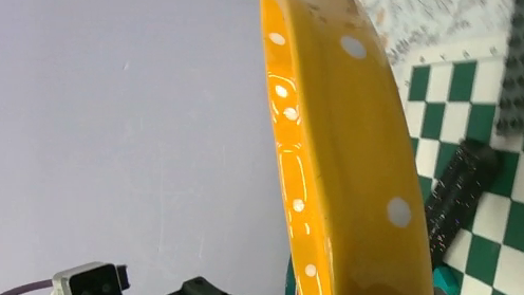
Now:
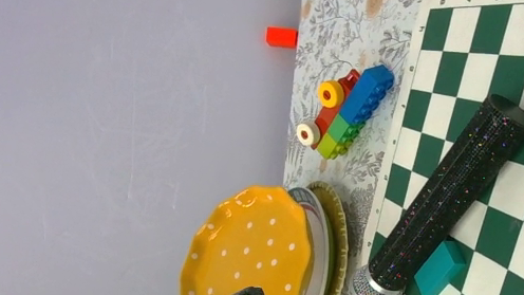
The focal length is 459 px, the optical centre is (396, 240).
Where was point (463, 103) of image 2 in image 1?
[445, 145]
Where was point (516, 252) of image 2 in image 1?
[498, 271]
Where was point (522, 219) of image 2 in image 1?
[500, 242]
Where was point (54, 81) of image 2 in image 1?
[92, 154]
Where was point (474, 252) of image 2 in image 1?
[464, 274]
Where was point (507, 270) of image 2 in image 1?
[492, 288]
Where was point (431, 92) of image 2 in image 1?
[419, 137]
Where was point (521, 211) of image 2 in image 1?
[499, 236]
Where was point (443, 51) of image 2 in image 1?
[425, 101]
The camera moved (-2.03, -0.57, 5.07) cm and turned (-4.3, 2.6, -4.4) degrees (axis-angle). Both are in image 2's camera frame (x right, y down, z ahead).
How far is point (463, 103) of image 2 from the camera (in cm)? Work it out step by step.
Same point in image 1: (445, 145)
Lens distortion: small
With the camera's turn undone = (445, 145) rotated by (4.3, -2.6, 4.4) degrees = (433, 112)
Parallax in x = 433 - 463 = -30 px
Pixels from centre = 433 - 396 = 37 px
Depth = (focal length * move right - pixels from centre * move ahead) / parallax = (459 * (-2.03) - 37 * 5.07) / (-30) = (-931.77 - 187.59) / (-30) = -1119.36 / (-30) = 37.3 cm
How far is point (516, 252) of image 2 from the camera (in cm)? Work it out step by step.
Same point in image 1: (498, 271)
Lens distortion: small
With the camera's turn undone = (498, 271) rotated by (4.3, -2.6, 4.4) degrees = (475, 243)
Parallax in x = 475 - 516 = -41 px
Pixels from centre = 475 - 396 = 79 px
Depth = (focal length * move right - pixels from centre * move ahead) / parallax = (459 * (-2.03) - 79 * 5.07) / (-41) = (-931.77 - 400.53) / (-41) = -1332.3 / (-41) = 32.5 cm
